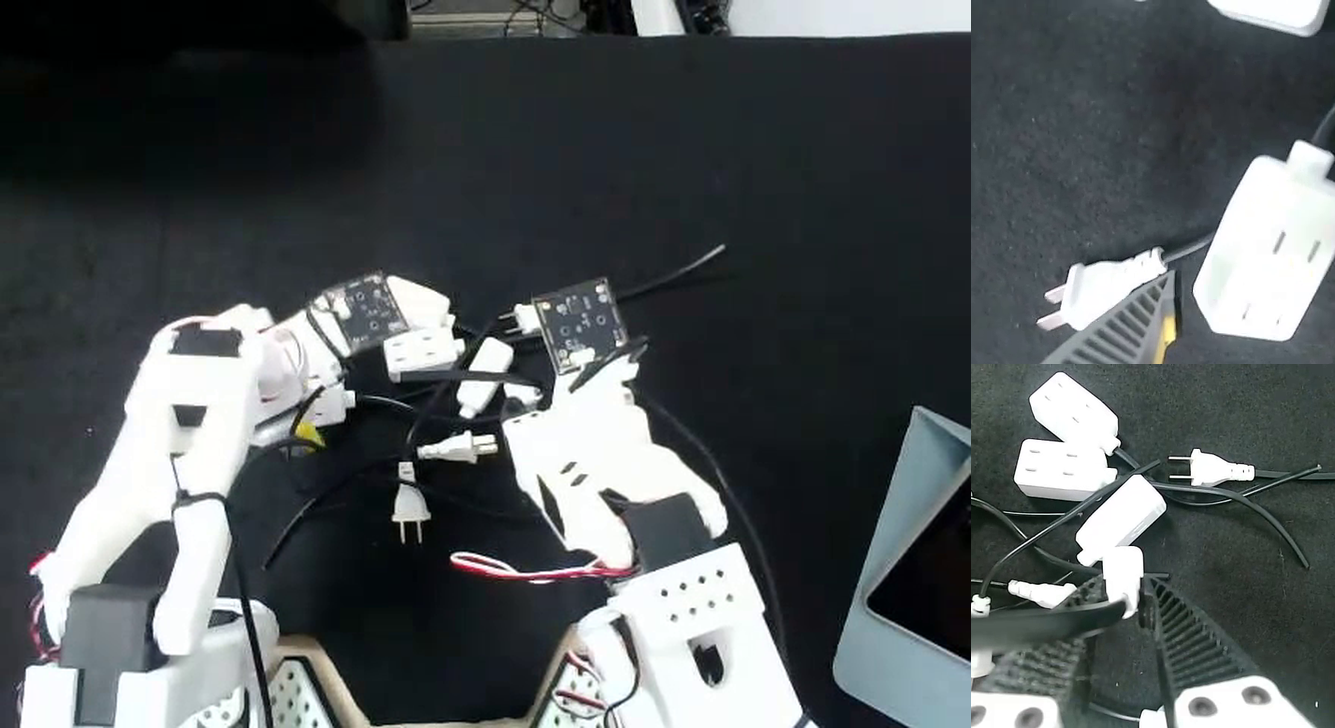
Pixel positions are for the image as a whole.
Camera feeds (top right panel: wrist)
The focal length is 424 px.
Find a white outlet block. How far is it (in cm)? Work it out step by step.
Position in the image: (1272, 247)
Edges: (1222, 219), (1328, 268)
Size in pixels = sqrt((1328 - 1222)**2 + (268 - 219)**2) = 117 px
Real size ~ 3.2 cm
Distance from the camera = focal length * real size / size in pixels = 424 * 3.2 / 117 = 11.6 cm
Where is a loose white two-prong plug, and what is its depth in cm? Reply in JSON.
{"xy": [1100, 285], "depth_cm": 14.8}
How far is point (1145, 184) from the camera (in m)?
0.150
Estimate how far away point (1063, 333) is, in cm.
18.0
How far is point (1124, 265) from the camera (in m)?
0.149
